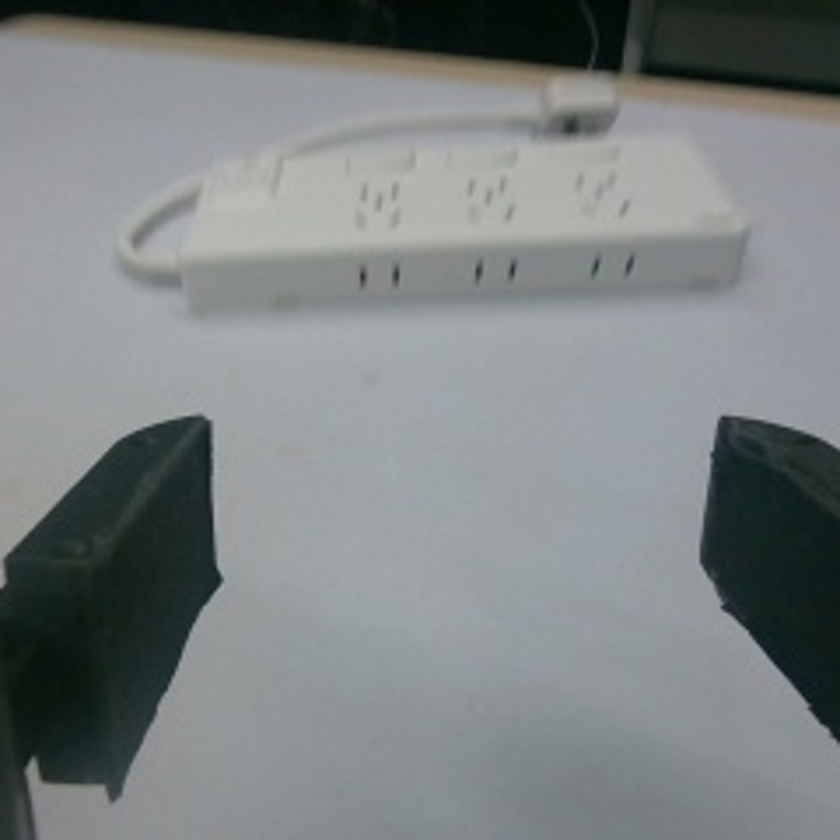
What's the span of the power strip along its longest direction? Give it in cm. Roughly is fine. Format: JSON
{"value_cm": 21}
